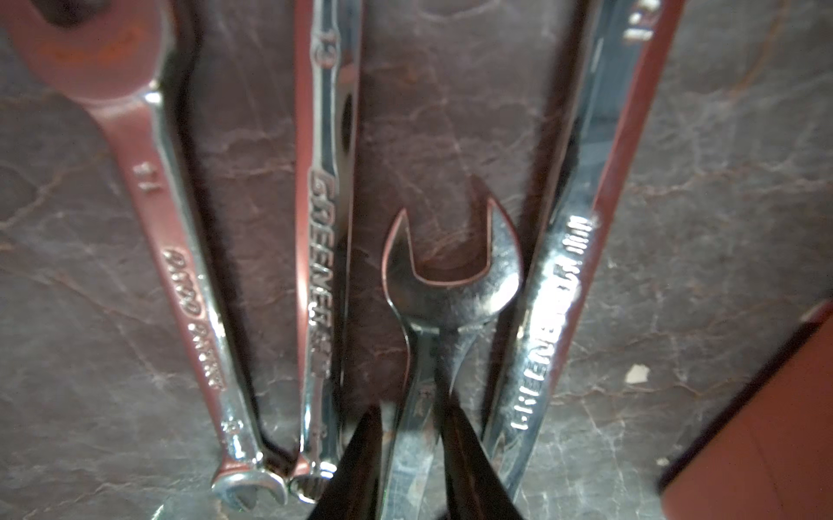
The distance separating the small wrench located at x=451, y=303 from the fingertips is 1.8 in.
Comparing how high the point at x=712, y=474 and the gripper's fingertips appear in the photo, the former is lower.
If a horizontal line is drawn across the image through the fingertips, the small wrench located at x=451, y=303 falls above it.
